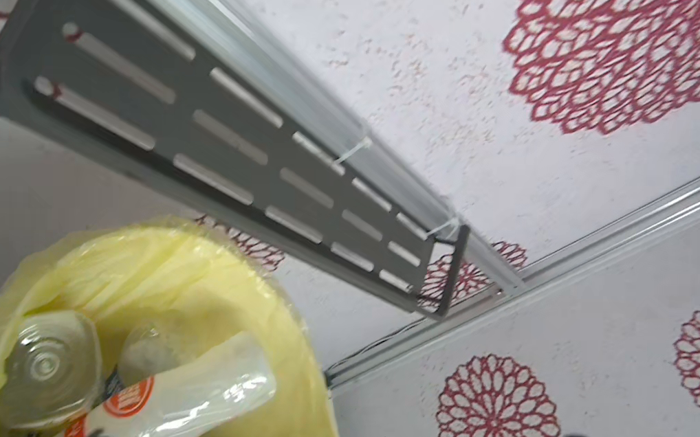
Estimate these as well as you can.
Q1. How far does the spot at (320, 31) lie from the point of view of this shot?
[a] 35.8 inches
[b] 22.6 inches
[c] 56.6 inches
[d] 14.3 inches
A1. d

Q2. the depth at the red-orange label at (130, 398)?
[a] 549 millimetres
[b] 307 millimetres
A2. b

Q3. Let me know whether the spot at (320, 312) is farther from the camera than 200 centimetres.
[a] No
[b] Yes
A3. a

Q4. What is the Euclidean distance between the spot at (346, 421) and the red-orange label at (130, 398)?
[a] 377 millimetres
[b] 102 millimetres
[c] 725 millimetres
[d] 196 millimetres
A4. c

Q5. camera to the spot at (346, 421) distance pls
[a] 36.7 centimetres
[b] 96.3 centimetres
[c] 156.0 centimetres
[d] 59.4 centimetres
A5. b

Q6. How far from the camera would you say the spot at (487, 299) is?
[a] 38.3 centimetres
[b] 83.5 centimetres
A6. b

